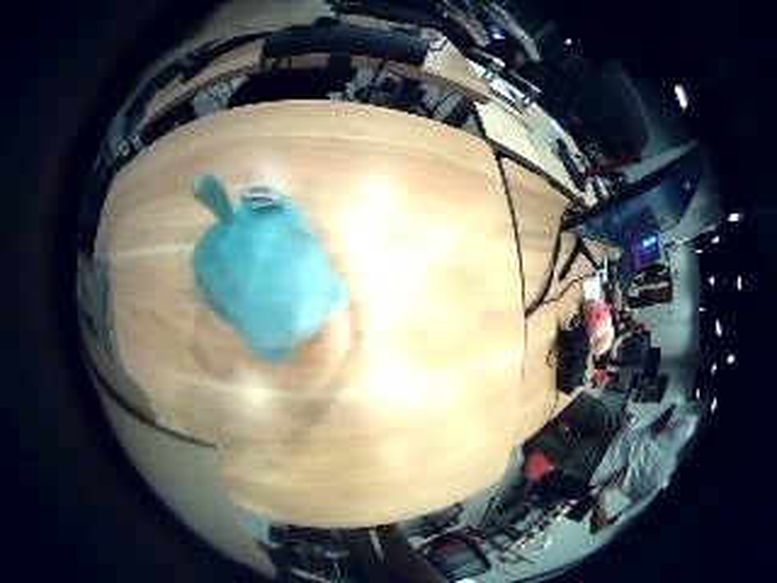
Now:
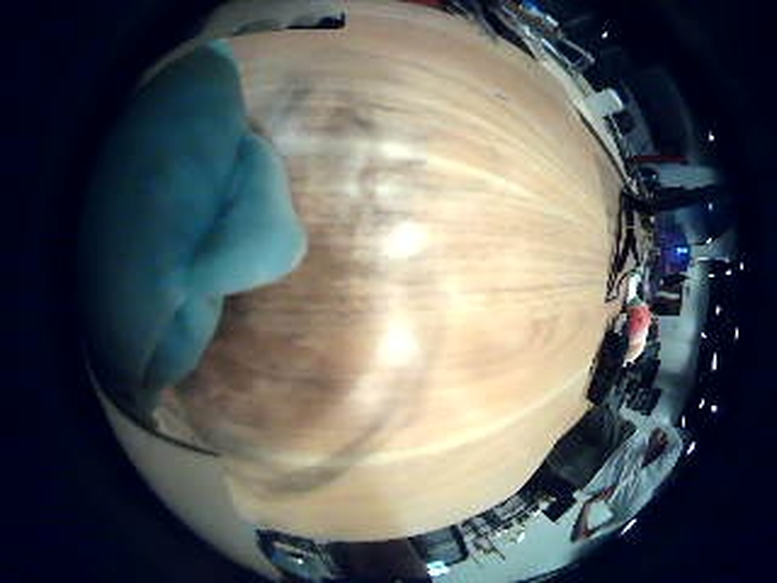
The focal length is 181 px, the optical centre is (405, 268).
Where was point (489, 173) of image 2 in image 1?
[405, 250]
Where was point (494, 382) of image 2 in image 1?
[421, 347]
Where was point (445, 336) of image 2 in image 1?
[389, 320]
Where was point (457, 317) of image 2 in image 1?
[394, 312]
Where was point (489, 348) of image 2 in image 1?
[413, 327]
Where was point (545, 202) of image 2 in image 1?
[441, 255]
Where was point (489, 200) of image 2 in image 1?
[405, 262]
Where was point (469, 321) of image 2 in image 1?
[400, 314]
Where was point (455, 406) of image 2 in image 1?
[401, 358]
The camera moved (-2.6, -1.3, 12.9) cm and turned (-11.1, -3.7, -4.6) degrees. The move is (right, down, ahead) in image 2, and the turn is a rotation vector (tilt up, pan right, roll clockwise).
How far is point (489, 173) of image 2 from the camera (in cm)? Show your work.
In image 1: (405, 250)
Lens distortion: too large to triangulate
Depth by eye: about 8.3 cm
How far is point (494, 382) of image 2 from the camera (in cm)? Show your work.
In image 1: (421, 347)
Lens distortion: too large to triangulate
Depth by eye: about 9.0 cm
